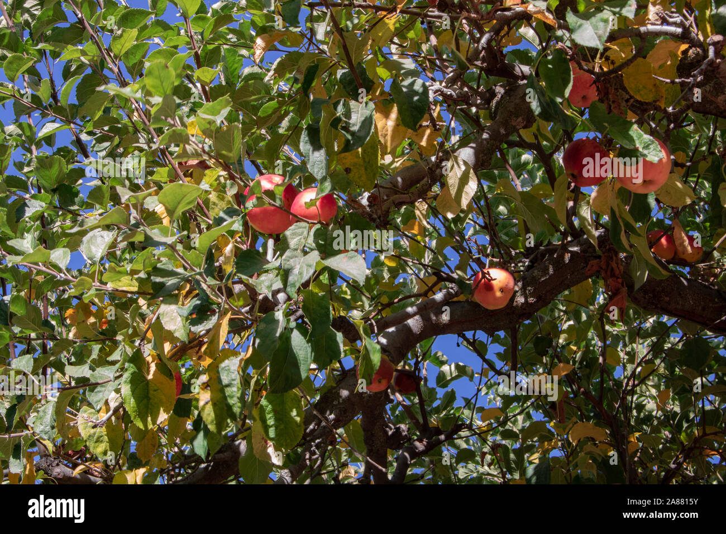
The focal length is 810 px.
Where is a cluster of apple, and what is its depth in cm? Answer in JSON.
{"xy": [598, 153], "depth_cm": 100.0}
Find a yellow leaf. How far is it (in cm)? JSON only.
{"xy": [215, 340], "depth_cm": 88.5}
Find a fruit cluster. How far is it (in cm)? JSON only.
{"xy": [291, 204], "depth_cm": 101.9}
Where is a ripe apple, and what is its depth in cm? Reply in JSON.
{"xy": [271, 212], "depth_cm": 98.7}
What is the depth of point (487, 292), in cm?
117.6
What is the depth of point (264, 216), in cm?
98.8
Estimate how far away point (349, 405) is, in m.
1.217
